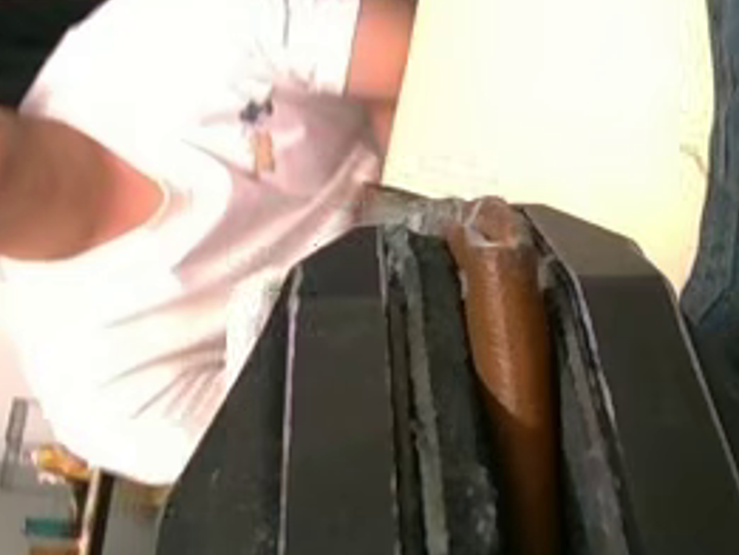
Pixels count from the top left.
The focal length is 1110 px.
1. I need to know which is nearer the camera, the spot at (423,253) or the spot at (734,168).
the spot at (423,253)
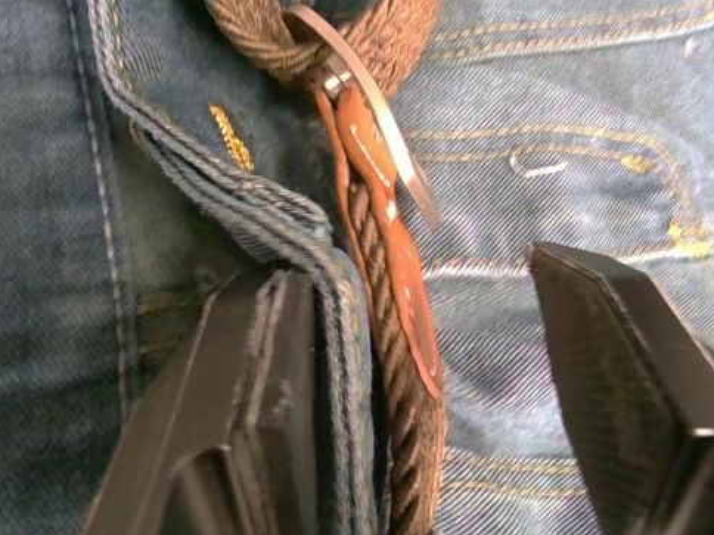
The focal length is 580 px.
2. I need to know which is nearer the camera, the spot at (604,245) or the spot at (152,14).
the spot at (152,14)
